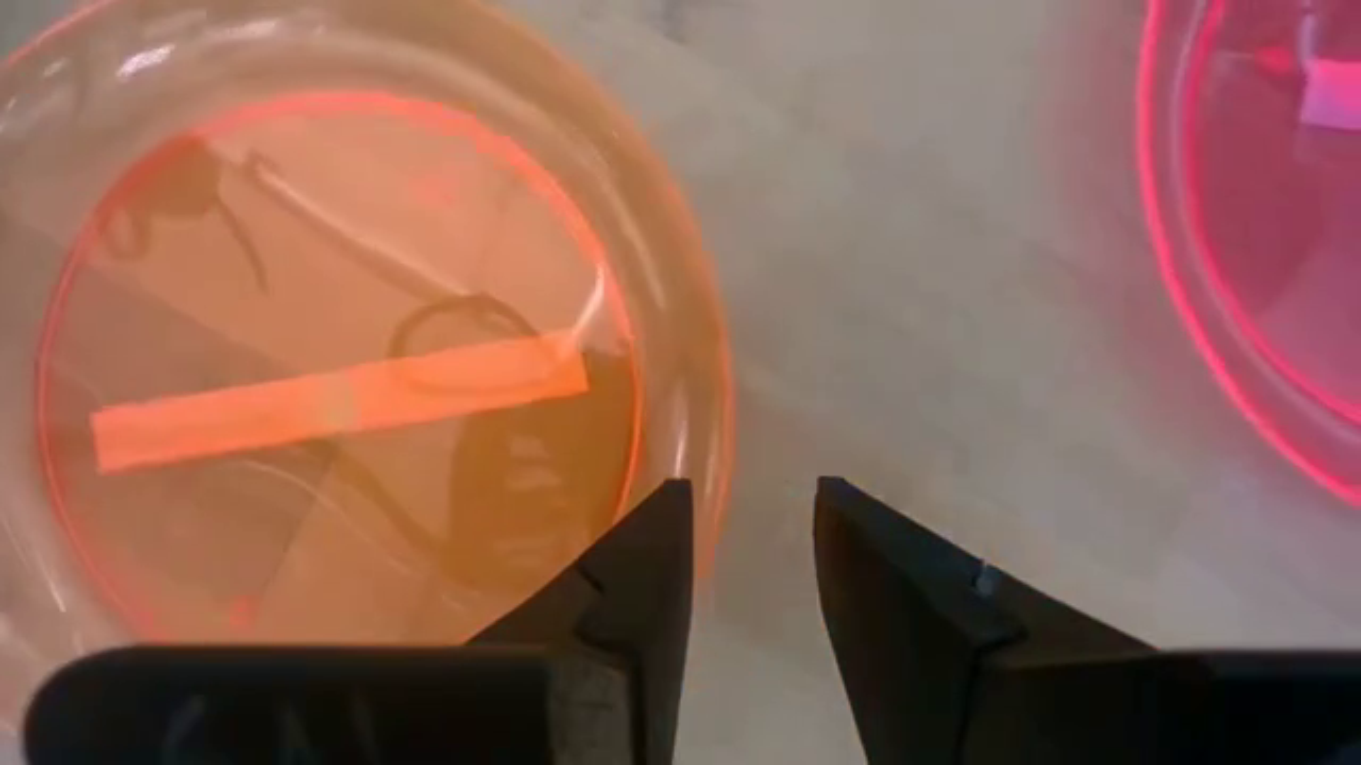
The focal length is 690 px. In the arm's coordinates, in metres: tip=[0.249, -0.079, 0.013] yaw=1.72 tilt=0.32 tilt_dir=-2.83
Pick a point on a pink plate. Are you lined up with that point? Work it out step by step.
Pink plate: at (1255, 279)
Spot straight below the gripper: (744, 479)
Error right in the image ≈ 0.096 m
Error up in the image ≈ 0.038 m
Image right, in the arm's axes = (cos(yaw), sin(yaw)) = (cos(1.72), sin(1.72)) = (-0.149, 0.989)
Image up, in the arm's axes = (-sin(yaw), cos(yaw)) = (-0.989, -0.149)
Move = error right × image right + error up × image up = 0.096 × (-0.149, 0.989) + 0.038 × (-0.989, -0.149) = (-0.052, 0.089) m
New position = tip + move = (0.249, -0.079) + (-0.052, 0.089) = (0.197, 0.010) m
Distance to move = √((-0.052)² + 0.089²) = 0.103 m
Lined up (within 0.02 m)? 0.103 ≥ 0.02, so no
